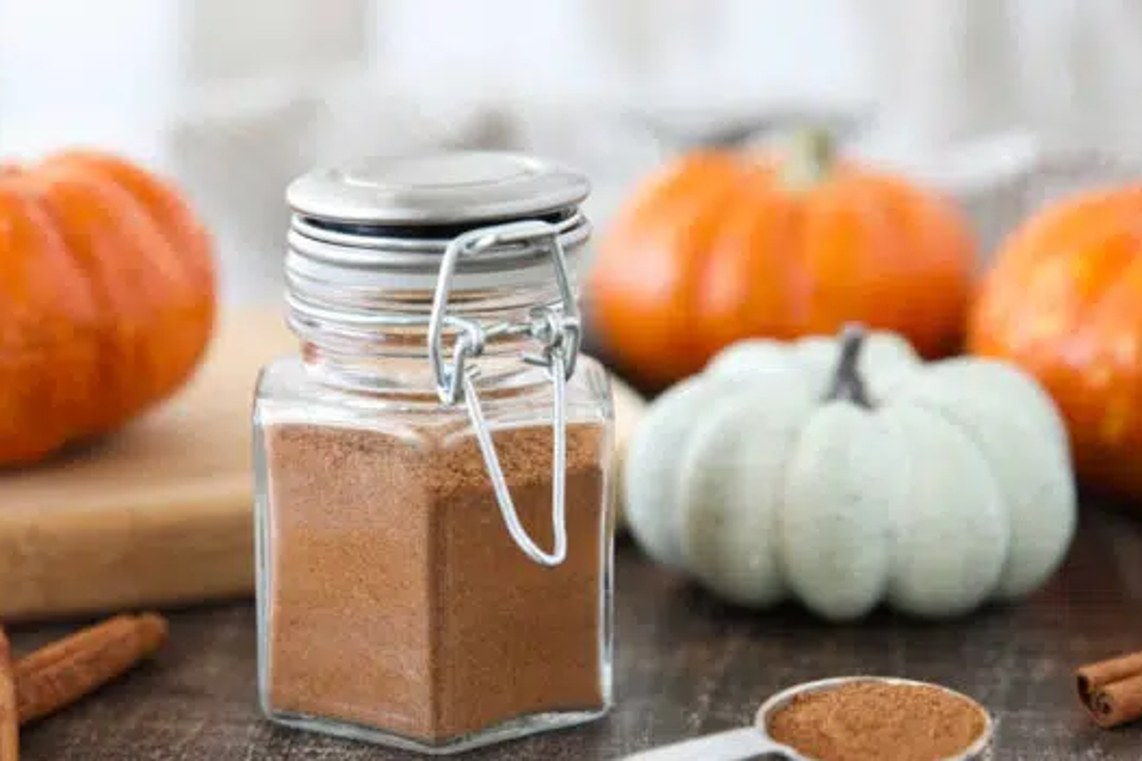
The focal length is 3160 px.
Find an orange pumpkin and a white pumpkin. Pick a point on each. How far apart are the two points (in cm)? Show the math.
Orange pumpkin: at (774, 261), depth ≈ 68.3 cm
White pumpkin: at (854, 480), depth ≈ 55.1 cm
Offset in the image plane ≈ 4.8 cm
Depth offset = 68.3 - 55.1 = 13.2 cm
Straight-line distance = sqrt(offset in the image plane^2 + depth offset^2) = sqrt(4.8^2 + 13.2^2) = 14.0 cm
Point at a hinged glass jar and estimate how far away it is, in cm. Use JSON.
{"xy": [436, 460], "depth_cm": 49.1}
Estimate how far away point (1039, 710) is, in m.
0.52
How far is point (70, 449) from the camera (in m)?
0.61
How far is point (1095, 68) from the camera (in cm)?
82.2
